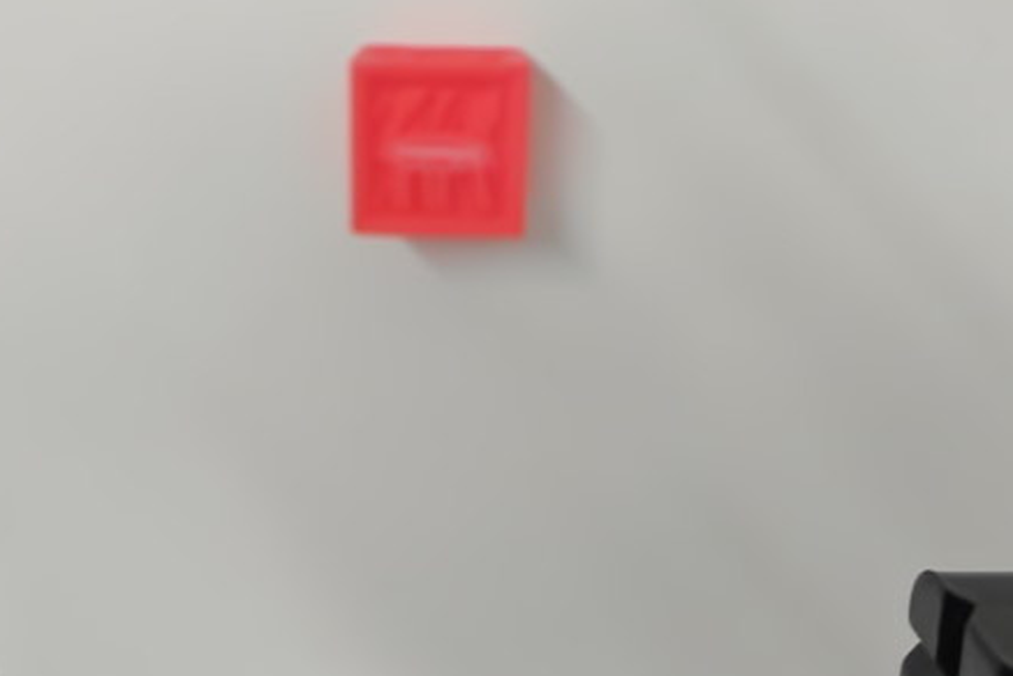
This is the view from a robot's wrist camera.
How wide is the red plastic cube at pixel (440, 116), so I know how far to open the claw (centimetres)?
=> Looks like 5.2 cm.
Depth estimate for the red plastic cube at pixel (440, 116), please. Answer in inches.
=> It's about 13.8 in away.
